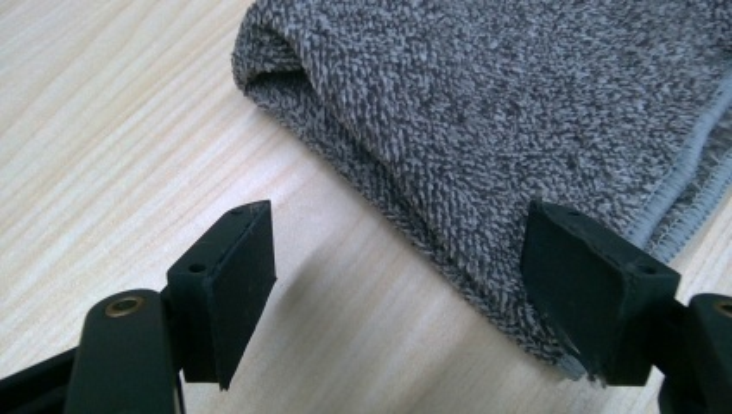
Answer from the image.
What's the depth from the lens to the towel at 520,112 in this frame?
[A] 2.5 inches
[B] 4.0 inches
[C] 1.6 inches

[B] 4.0 inches

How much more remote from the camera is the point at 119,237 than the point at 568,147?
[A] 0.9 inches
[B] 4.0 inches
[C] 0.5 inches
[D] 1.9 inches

[A] 0.9 inches

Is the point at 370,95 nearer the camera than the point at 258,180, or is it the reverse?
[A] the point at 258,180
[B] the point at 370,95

[B] the point at 370,95

